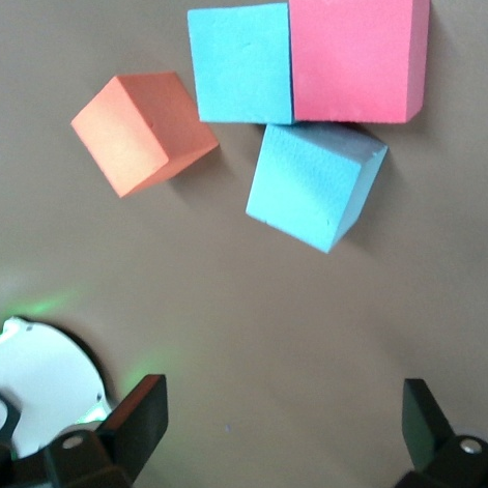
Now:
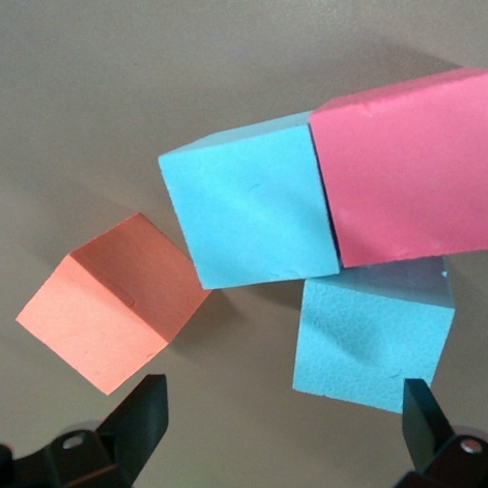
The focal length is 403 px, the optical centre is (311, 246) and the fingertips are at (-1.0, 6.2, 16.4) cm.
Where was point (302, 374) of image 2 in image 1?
[253, 201]
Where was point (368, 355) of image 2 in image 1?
[300, 192]
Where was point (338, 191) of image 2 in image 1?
[299, 58]
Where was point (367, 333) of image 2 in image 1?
[302, 173]
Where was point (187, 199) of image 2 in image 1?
[201, 46]
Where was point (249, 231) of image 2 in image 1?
[237, 79]
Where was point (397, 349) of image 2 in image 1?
[319, 190]
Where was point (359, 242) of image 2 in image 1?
[307, 101]
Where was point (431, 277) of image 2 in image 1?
[362, 151]
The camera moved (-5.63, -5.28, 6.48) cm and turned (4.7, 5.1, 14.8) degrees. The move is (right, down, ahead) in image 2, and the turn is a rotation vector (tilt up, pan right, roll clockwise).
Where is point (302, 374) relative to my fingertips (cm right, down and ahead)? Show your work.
Match in image 1: (253, 201)
Lens distortion: small
Without the rotation = (253, 201) rotated by (-4.7, -5.1, -14.8) degrees = (211, 255)
Shift in y = 255 - 374 = -119 px
Pixels from centre = 255 - 246 = 9 px
Depth = (focal length * move down - pixels from centre * move ahead) / shift = (403 * (-5.28) - 9 * 6.48) / (-119) = (-2127.84 - 58.32) / (-119) = -2186.16 / (-119) = 18.4 cm
Right of the camera = (x - centre x) * depth / focal length = (302 - 311) * 18.4 / 403 = -0.4 cm
Down from the camera = (y - centre y) * depth / focal length = (374 - 246) * 18.4 / 403 = 5.8 cm
From the fingertips = (right, down, depth) - fingertips = (-0.4, 5.8, 18.4) - (-1.0, 6.2, 16.4) = (0.6, -0.4, 2.0) cm
If I closed now, would that point be between the fingertips? no
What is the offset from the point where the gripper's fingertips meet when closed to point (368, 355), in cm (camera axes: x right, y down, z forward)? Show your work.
Match in image 1: (300, 192)
Lens distortion: small
Without the rotation = (300, 192) rotated by (-4.7, -5.1, -14.8) degrees = (255, 234)
Shift in y = 234 - 355 = -121 px
Pixels from centre = 234 - 246 = -12 px
Depth = (focal length * move down - pixels from centre * move ahead) / shift = (403 * (-5.28) - (-12) * 6.48) / (-121) = (-2127.84 - (-77.76)) / (-121) = -2050.08 / (-121) = 16.9 cm
Right of the camera = (x - centre x) * depth / focal length = (368 - 311) * 16.9 / 403 = 2.4 cm
Down from the camera = (y - centre y) * depth / focal length = (355 - 246) * 16.9 / 403 = 4.6 cm
From the fingertips = (right, down, depth) - fingertips = (2.4, 4.6, 16.9) - (-1.0, 6.2, 16.4) = (3.4, -1.6, 0.5) cm
If I closed now, would that point be between the fingertips? maybe
